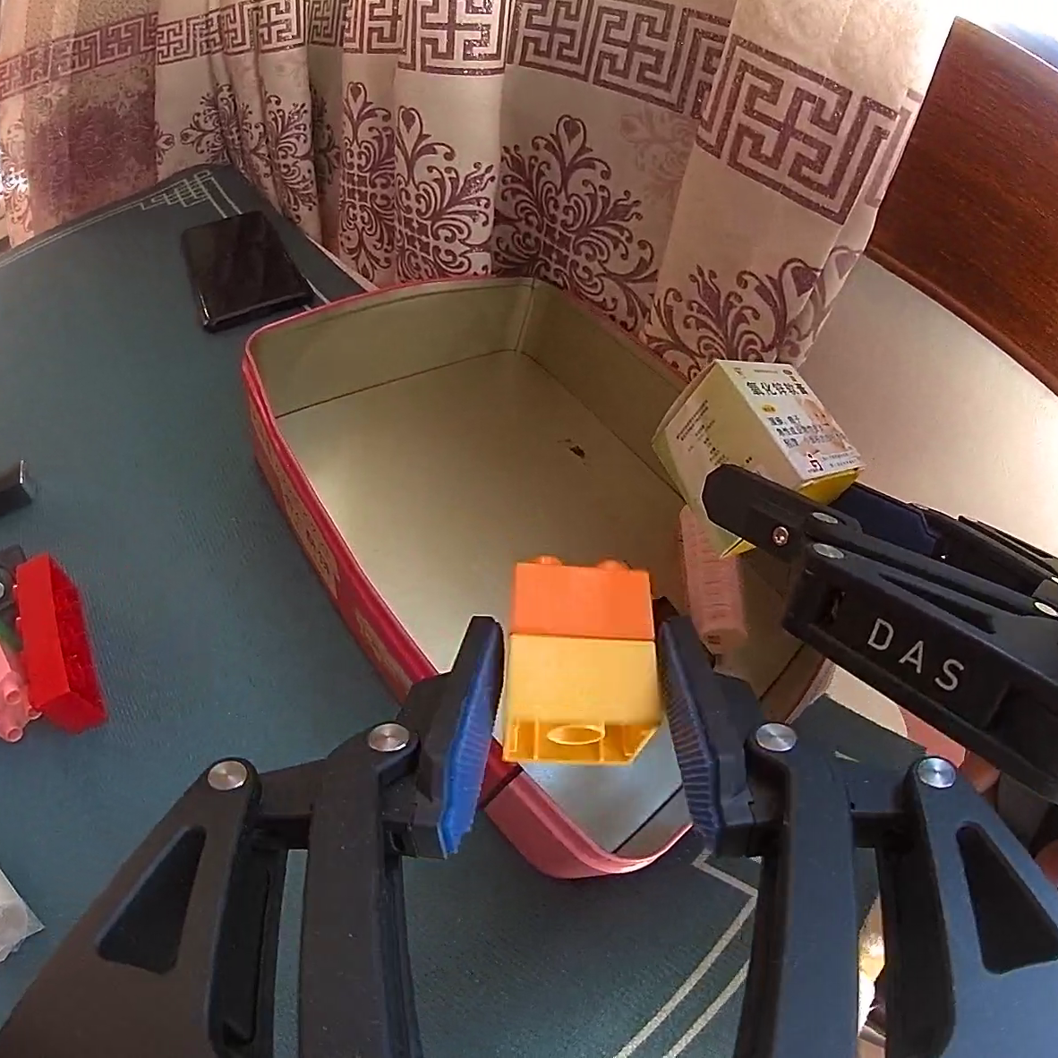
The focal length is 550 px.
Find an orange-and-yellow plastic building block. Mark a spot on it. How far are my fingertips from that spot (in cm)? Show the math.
Where the fingertips would meet: pixel (574, 636), depth ≈ 13.1 cm
Orange-and-yellow plastic building block: pixel (582, 679), depth ≈ 9.7 cm
Ahead = object depth - fingertip depth = 9.7 - 13.1 = -3.4 cm
Right of the fingertips ≈ 0.1 cm
Down from the fingertips ≈ -0.1 cm
Straight-line distance = √(ahead² + right² + down²) = √((-3.4)² + 0.1² + (-0.1)²) = 3.4 cm
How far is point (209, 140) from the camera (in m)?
0.41
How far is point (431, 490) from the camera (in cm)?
24.6
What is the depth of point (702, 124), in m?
0.17
